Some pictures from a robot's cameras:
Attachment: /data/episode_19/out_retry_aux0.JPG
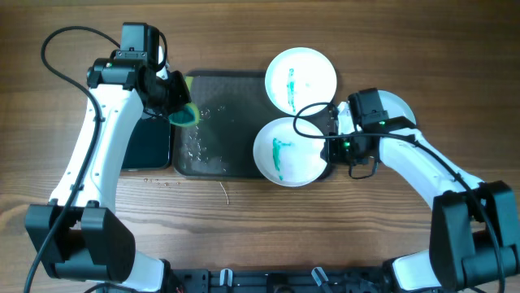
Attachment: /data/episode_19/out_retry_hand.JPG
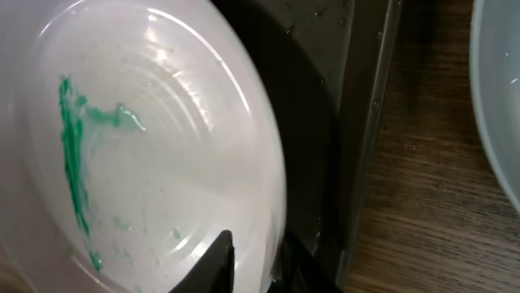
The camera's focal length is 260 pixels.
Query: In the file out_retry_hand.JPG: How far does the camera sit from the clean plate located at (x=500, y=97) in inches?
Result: I'd estimate 3in.
